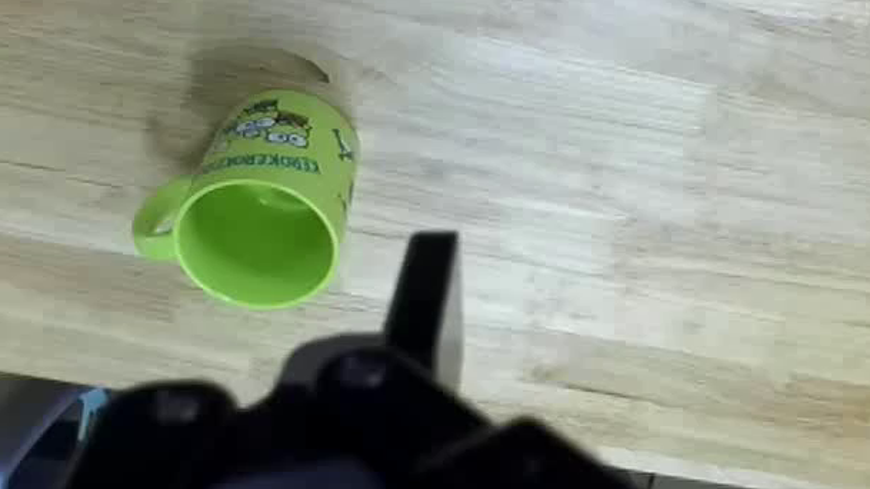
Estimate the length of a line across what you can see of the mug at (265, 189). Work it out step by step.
Actual size ≈ 12.1 cm
Edge pixels: (208, 290), (318, 98)
Size in pixels = √((318 - 208)² + (290 - 98)²) = 221 px
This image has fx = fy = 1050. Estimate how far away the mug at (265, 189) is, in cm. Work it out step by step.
Depth = focal length · actual size / size in pixels = 1050 · 12.1 / 221 = 57.5 cm
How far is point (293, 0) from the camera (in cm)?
57.5
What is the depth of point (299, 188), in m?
0.53
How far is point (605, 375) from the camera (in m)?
0.73
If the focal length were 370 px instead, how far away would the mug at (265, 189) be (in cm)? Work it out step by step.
Depth = focal length · actual size / size in pixels = 370 · 12.1 / 221 = 20.3 cm
